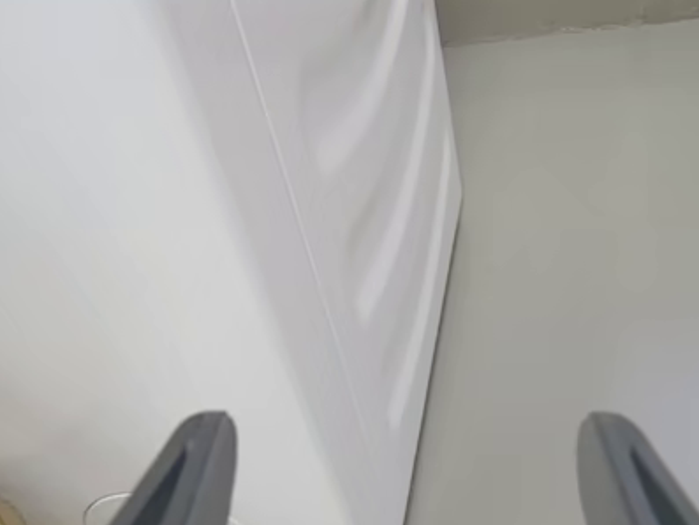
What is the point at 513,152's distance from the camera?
84.3 cm

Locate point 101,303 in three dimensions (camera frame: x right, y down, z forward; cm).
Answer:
(-9.9, 1.7, 35.1)

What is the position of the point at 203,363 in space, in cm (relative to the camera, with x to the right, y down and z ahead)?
(-6.0, 4.2, 36.2)

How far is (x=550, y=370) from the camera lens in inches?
23.97

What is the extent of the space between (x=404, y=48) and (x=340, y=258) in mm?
201

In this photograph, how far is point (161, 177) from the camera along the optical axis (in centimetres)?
30.2

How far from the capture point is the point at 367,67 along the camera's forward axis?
0.48 m

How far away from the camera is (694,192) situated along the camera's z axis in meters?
0.73

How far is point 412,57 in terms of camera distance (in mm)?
588

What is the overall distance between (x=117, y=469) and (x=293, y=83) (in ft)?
0.68

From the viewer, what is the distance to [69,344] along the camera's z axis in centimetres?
37.2

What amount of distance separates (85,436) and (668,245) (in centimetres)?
47.4

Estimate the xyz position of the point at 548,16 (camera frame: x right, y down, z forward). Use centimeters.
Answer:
(22.7, -28.0, 100.1)

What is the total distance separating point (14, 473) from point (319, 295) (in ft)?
0.63

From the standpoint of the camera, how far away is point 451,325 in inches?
26.37

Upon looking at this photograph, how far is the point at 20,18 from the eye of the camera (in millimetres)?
273

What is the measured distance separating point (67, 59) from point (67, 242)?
0.08 meters
